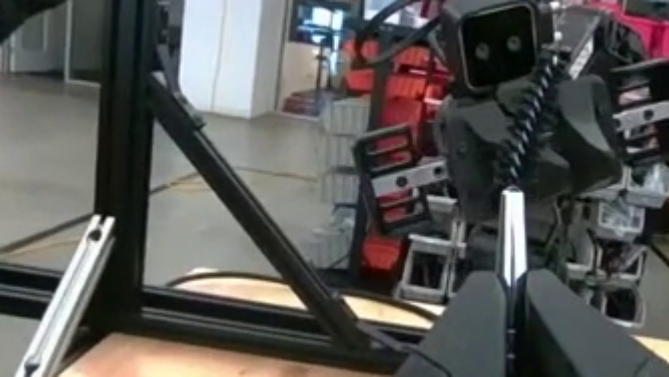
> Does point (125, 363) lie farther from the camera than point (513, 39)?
yes
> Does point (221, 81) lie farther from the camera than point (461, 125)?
yes
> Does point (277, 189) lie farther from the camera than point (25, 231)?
yes
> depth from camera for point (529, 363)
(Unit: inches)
3.4
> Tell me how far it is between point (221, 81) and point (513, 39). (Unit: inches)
208.9
